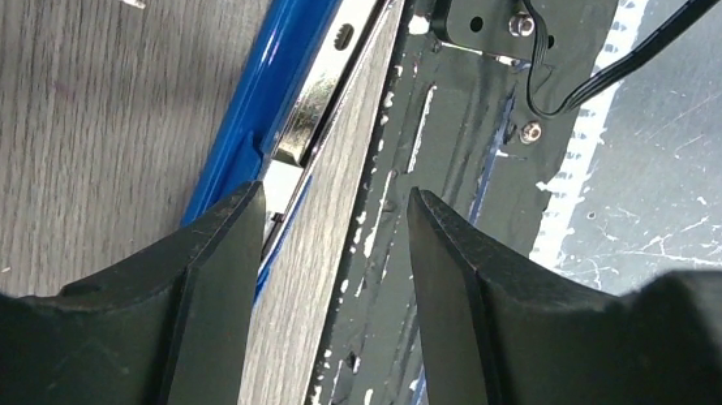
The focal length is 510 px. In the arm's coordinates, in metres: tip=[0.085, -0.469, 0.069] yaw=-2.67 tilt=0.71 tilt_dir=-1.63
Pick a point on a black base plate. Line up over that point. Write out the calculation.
Black base plate: pixel (472, 100)
Going straight down, the gripper lands at: (311, 173)
Offset right in the picture ≈ 0.086 m
Offset up in the picture ≈ 0.011 m
Picture right, in the arm's axes = (cos(yaw), sin(yaw)) = (cos(-2.67), sin(-2.67)) = (-0.891, -0.454)
Picture up, in the arm's axes = (-sin(yaw), cos(yaw)) = (0.454, -0.891)
Move = offset right × picture right + offset up × picture up = 0.086 × (-0.891, -0.454) + 0.011 × (0.454, -0.891) = (-0.072, -0.049) m
Goal = tip + move = (0.085, -0.469) + (-0.072, -0.049) = (0.013, -0.518) m
Distance to move = √((-0.072)² + (-0.049)²) = 0.087 m
Lined up before moving (within 0.02 m)? 0.087 ≥ 0.02, so no
